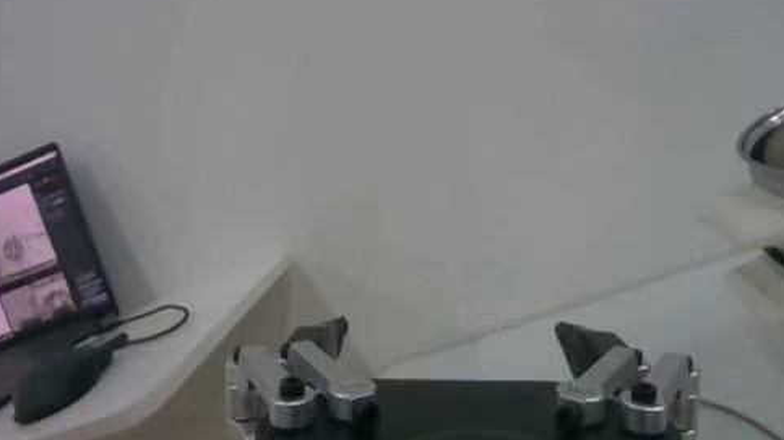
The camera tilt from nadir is 77°.
